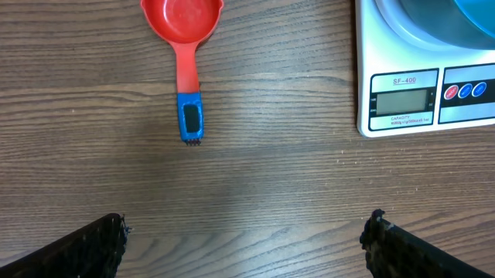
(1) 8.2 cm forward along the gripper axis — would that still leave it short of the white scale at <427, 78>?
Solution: yes
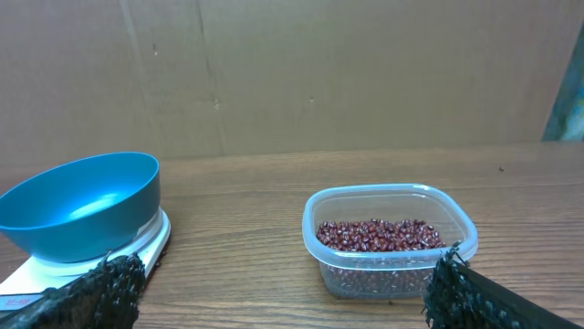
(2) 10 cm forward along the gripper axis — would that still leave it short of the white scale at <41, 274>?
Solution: yes
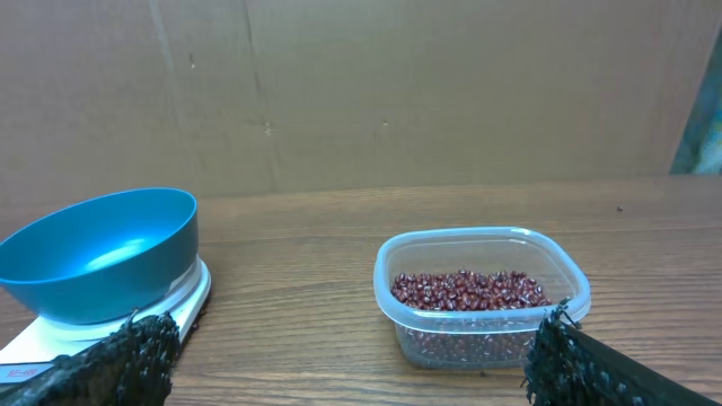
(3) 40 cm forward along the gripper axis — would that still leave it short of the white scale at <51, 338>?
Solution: no
